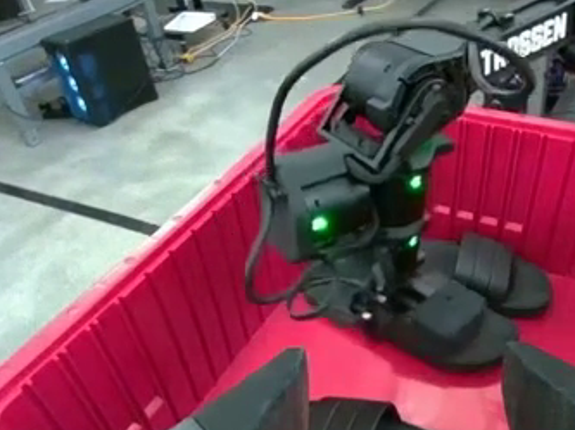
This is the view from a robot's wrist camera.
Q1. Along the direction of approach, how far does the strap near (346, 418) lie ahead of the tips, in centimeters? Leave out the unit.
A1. 34.8

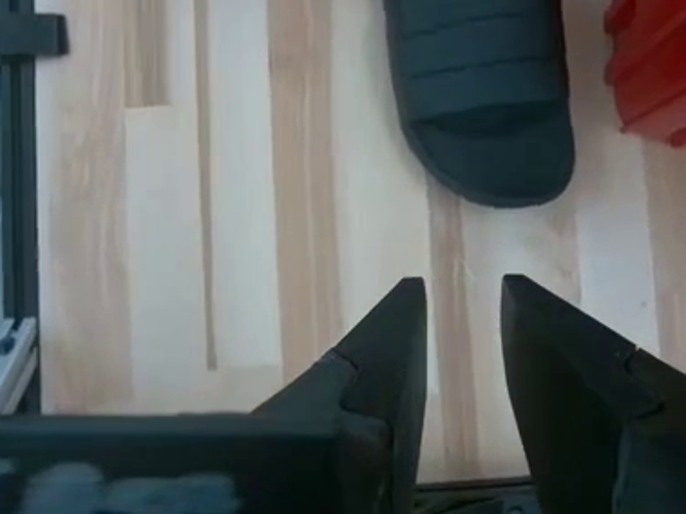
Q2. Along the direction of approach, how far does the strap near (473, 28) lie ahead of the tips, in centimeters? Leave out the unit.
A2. 21.4

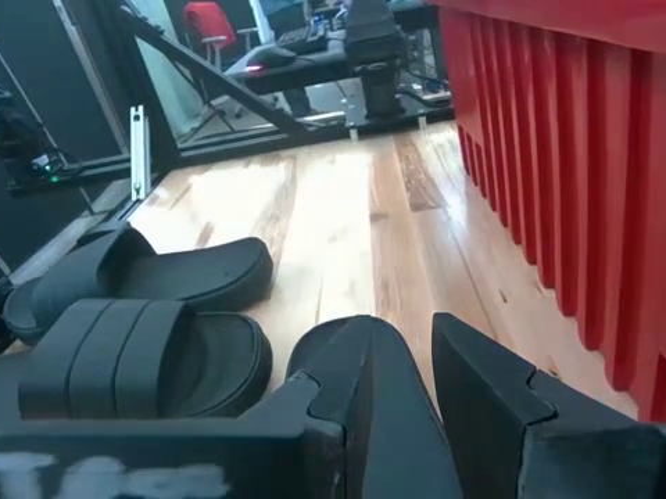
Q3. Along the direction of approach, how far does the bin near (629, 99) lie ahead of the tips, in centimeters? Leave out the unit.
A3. 6.3

